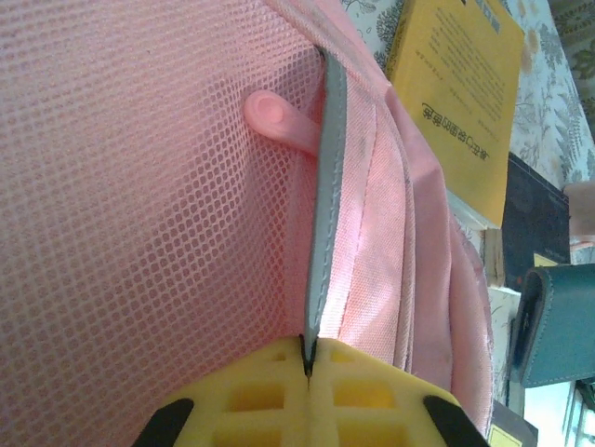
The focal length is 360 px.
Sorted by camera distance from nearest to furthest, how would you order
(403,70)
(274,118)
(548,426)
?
1. (274,118)
2. (403,70)
3. (548,426)

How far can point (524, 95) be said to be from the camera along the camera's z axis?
38.9 cm

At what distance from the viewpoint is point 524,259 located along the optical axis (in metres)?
0.332

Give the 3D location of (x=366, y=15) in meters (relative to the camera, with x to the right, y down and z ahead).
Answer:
(0.043, -0.136, 0.235)

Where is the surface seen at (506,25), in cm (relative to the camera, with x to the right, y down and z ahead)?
(18.9, -18.2, 32.9)

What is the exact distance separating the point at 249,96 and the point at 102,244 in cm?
6.3

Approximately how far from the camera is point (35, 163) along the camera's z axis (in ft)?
0.304

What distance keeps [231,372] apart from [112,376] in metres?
0.043

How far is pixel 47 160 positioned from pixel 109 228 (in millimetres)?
23

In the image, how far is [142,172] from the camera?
10.5 centimetres

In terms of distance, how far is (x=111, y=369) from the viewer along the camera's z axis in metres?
0.095

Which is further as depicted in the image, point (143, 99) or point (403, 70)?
point (403, 70)

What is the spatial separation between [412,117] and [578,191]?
31.7 cm

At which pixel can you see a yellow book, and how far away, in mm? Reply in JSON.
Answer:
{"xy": [456, 93], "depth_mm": 267}

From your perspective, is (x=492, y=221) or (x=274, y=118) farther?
(x=492, y=221)

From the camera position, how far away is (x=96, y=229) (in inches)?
3.87

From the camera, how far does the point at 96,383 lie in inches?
3.65

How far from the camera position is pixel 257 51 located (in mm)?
120
